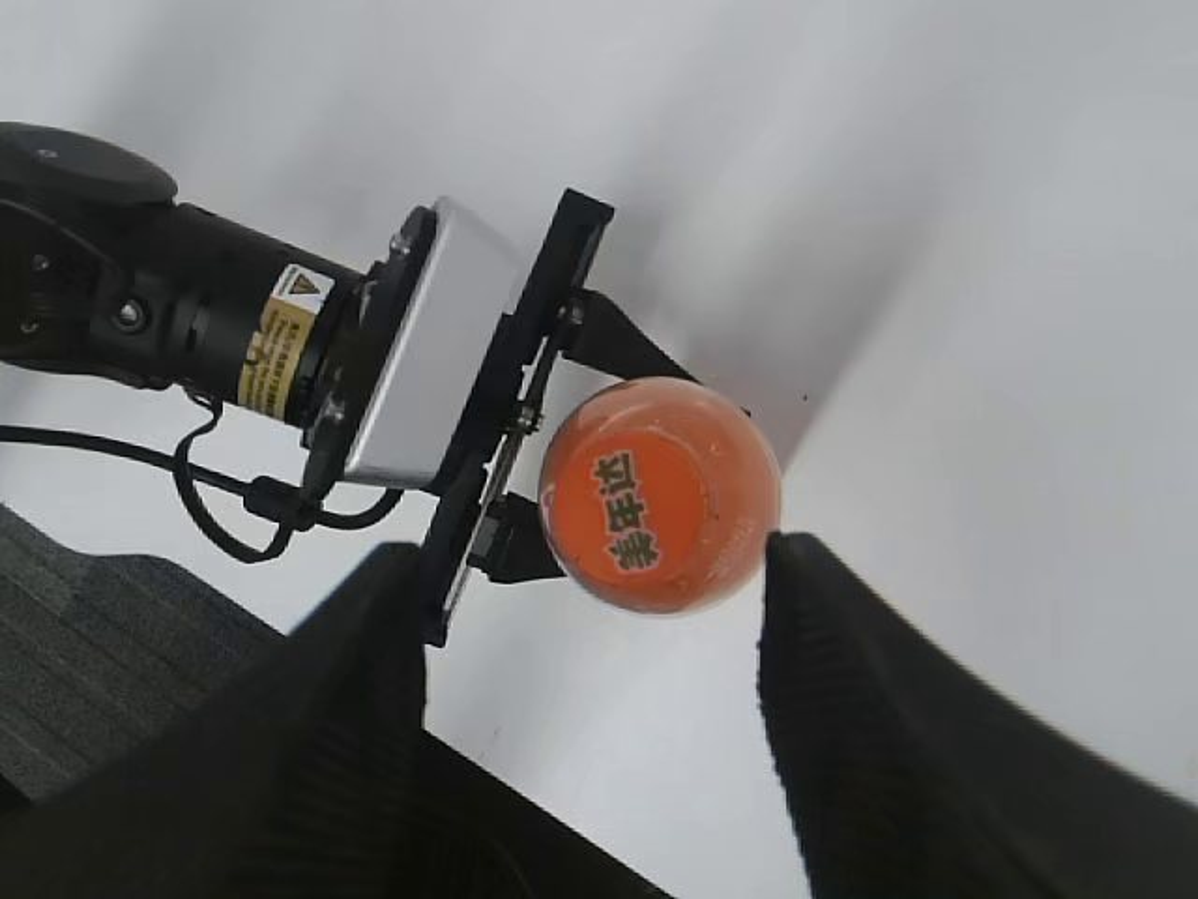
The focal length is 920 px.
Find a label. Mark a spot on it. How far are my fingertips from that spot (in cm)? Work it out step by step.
Where the fingertips would meet: pixel (594, 607), depth ≈ 12.1 cm
Label: pixel (302, 291), depth ≈ 29.4 cm
Ahead = object depth - fingertip depth = 29.4 - 12.1 = 17.3 cm
Right of the fingertips ≈ -9.5 cm
Down from the fingertips ≈ -6.5 cm
Straight-line distance = √(ahead² + right² + down²) = √(17.3² + (-9.5)² + (-6.5)²) = 20.8 cm
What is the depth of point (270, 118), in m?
0.454
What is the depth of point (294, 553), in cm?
44.5
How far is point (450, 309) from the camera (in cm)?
23.4
